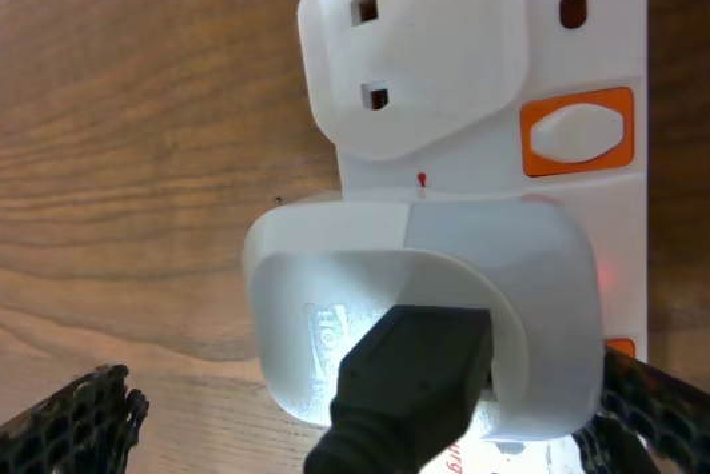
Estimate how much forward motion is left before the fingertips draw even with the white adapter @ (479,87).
approx. 0.7 inches
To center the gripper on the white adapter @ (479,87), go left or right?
right
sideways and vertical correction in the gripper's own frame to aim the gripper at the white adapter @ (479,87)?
right: 1.2 inches; up: 2.4 inches
